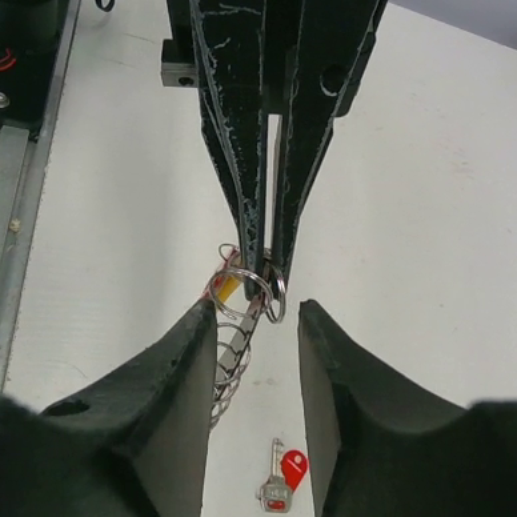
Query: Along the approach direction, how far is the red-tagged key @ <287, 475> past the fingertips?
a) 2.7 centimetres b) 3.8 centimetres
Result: b) 3.8 centimetres
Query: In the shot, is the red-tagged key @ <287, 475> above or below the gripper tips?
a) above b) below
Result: b) below
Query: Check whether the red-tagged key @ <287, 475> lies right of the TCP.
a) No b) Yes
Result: b) Yes
